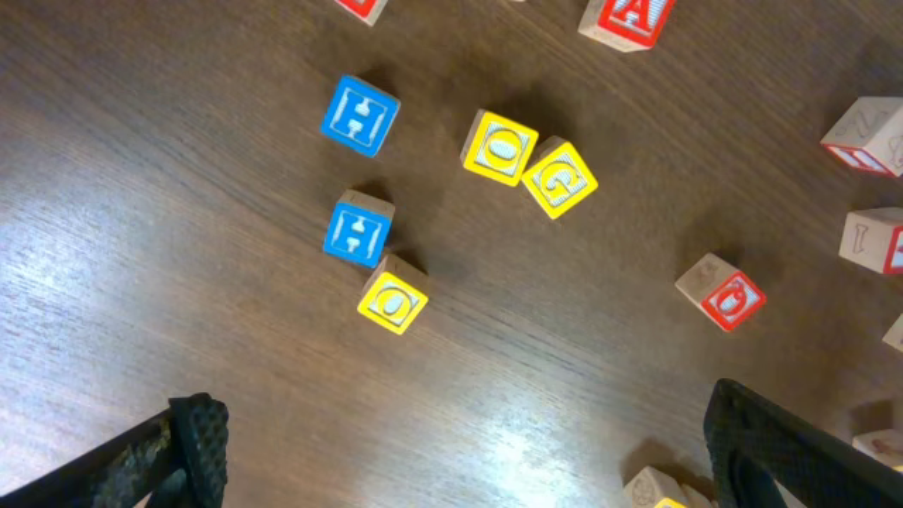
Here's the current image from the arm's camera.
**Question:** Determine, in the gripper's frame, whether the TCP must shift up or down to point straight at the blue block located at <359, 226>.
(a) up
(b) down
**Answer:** (b)

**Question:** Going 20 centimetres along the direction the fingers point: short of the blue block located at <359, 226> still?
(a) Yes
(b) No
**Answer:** (b)

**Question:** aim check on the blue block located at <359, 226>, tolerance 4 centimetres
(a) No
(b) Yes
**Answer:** (a)

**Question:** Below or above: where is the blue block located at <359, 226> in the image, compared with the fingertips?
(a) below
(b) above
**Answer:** (b)

